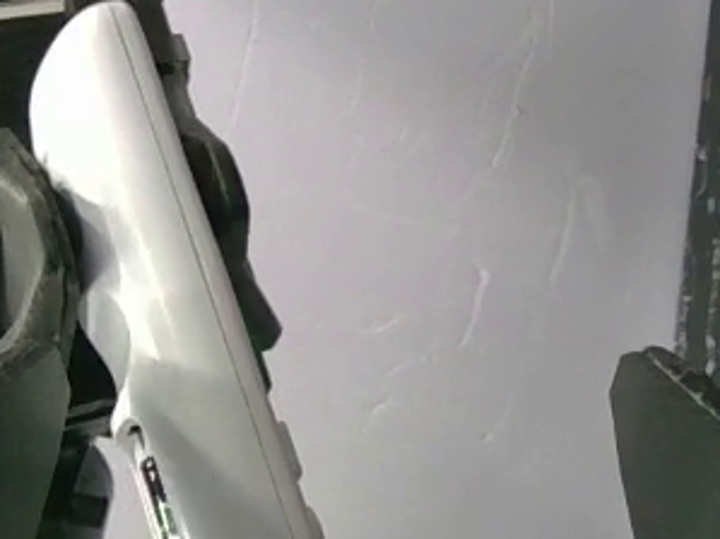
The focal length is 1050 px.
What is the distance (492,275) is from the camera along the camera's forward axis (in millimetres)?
756

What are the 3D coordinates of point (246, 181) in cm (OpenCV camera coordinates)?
(-7.8, -6.2, 73.3)

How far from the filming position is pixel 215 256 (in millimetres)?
159

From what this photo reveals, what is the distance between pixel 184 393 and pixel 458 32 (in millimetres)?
624

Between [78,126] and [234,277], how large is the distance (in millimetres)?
36

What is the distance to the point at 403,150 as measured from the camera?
2.435ft

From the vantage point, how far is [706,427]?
0.107 m

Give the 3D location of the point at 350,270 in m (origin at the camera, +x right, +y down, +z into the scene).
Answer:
(-0.006, 0.000, 0.746)

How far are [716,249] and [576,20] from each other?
0.193m

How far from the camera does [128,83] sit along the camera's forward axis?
0.166 meters

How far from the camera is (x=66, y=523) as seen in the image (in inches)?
12.53

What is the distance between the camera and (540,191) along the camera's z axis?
0.755 meters

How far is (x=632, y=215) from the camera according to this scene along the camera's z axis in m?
0.764

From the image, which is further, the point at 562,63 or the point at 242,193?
the point at 562,63

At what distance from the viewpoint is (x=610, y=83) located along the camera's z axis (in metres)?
0.754

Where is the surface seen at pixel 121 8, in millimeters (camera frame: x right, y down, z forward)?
(-39, -43, 172)

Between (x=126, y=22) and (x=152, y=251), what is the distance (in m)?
0.041

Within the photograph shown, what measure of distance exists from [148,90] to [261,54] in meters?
0.573

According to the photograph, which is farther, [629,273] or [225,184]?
[629,273]

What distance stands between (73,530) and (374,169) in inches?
17.91

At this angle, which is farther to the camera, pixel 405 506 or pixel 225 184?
pixel 405 506
